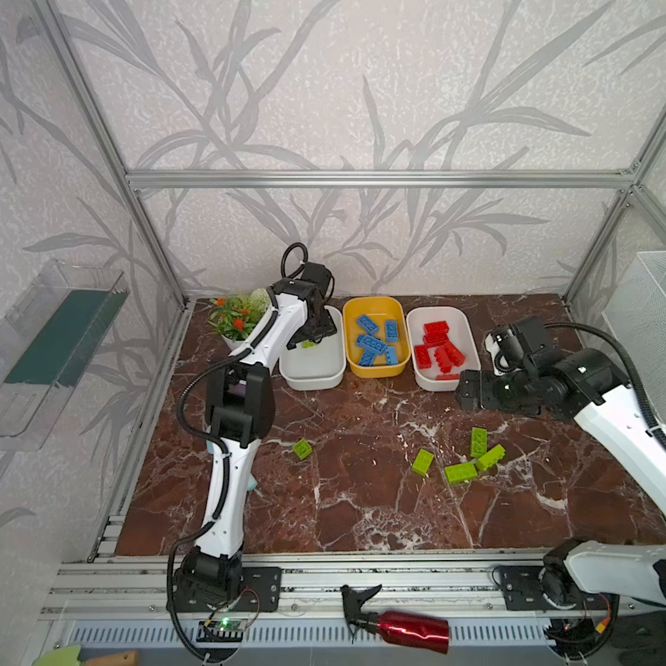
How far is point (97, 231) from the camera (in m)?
0.896
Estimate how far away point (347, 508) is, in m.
0.849
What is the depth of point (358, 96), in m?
0.846
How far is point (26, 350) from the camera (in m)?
0.695
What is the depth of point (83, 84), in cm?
79.7
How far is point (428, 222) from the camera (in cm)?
108.0
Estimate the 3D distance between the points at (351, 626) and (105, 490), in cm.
61.2
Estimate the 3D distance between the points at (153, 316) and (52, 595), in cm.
65.6
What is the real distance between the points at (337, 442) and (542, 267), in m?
0.780
